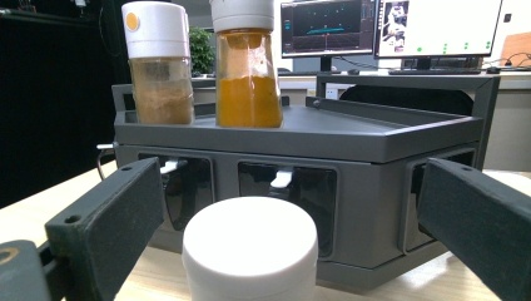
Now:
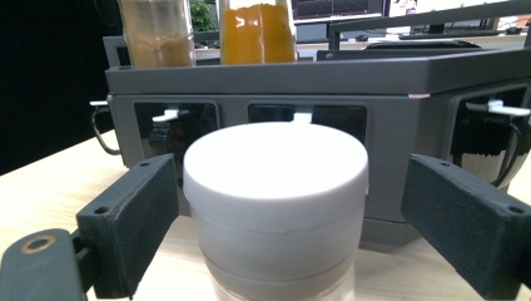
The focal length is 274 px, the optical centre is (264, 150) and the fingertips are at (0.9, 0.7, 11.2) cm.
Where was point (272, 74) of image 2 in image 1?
[259, 137]
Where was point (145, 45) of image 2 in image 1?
[151, 103]
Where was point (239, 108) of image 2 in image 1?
[230, 164]
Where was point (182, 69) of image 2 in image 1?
[182, 127]
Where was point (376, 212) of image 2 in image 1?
[348, 258]
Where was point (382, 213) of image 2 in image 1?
[353, 260]
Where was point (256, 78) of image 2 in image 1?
[245, 140]
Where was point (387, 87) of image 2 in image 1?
[354, 155]
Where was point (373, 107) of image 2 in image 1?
[342, 171]
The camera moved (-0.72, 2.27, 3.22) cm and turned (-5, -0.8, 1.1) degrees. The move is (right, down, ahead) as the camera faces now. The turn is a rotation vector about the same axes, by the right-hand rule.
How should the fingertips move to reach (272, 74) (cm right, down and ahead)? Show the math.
In image 1: (259, 137)
Lens distortion: small
With the camera's turn undone = (259, 137) rotated by (5, 0.8, -1.1) degrees = (262, 113)
Disparity in y = 113 - 74 = 39 px
Pixels from centre = 113 - 150 = -37 px
Depth = (focal length * move down - pixels from centre * move ahead) / disparity = (274 * 2.27 - (-37) * 3.22) / 39 = (621.98 - (-119.14)) / 39 = 741.12 / 39 = 19.0 cm
Right of the camera = (x - centre x) * depth / focal length = (272 - 264) * 19.0 / 274 = 0.6 cm
Down from the camera = (y - centre y) * depth / focal length = (74 - 150) * 19.0 / 274 = -5.3 cm
From the fingertips = (right, down, depth) - fingertips = (0.6, -5.3, 19.0) - (0.9, 0.7, 11.2) = (-0.3, -6.0, 7.8) cm
Would the fingertips close on that exact spot? no
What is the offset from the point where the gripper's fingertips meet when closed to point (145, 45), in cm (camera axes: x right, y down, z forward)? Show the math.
In image 1: (151, 103)
Lens distortion: small
With the camera's turn undone = (151, 103) rotated by (5, 0.8, -1.1) degrees = (152, 80)
Disparity in y = 80 - 45 = 35 px
Pixels from centre = 80 - 150 = -70 px
Depth = (focal length * move down - pixels from centre * move ahead) / disparity = (274 * 2.27 - (-70) * 3.22) / 35 = (621.98 - (-225.4)) / 35 = 847.38 / 35 = 24.2 cm
Right of the camera = (x - centre x) * depth / focal length = (145 - 264) * 24.2 / 274 = -10.5 cm
Down from the camera = (y - centre y) * depth / focal length = (45 - 150) * 24.2 / 274 = -9.3 cm
From the fingertips = (right, down, depth) - fingertips = (-10.5, -9.3, 24.2) - (0.9, 0.7, 11.2) = (-11.4, -10.0, 13.0) cm
Would the fingertips close on that exact spot? no
